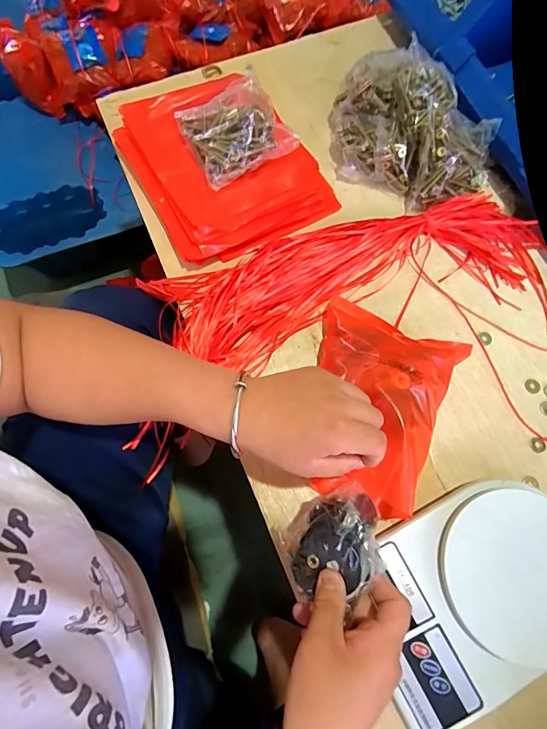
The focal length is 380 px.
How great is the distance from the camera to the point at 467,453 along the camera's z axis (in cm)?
39.2

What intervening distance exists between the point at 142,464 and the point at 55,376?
15.6 centimetres

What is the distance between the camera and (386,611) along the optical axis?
0.274 meters

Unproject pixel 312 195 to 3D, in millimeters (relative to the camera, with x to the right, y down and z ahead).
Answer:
(45, -195, 444)

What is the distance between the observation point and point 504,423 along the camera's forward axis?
1.321ft

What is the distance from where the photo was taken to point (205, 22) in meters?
0.796

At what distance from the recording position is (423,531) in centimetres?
34.7

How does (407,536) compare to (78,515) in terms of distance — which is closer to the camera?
(78,515)

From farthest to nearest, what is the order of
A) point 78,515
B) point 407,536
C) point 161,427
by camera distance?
1. point 161,427
2. point 407,536
3. point 78,515

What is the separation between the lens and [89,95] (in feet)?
2.599

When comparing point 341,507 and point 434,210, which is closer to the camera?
point 341,507

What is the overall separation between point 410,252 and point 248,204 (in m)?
0.197

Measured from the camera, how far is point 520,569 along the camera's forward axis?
1.082 ft

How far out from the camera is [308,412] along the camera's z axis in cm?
27.4

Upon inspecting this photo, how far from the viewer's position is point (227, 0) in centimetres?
79.3

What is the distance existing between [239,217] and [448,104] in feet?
0.946

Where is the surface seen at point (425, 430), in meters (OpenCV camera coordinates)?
(0.139, 0.060, 0.351)

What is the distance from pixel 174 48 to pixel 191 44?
1.54 inches

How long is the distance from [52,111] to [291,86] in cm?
61.3

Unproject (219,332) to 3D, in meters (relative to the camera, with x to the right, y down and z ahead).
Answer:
(-0.058, -0.034, 0.412)

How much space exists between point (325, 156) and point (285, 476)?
0.396 metres

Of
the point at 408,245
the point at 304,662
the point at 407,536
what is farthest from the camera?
the point at 408,245

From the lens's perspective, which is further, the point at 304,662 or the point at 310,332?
the point at 310,332
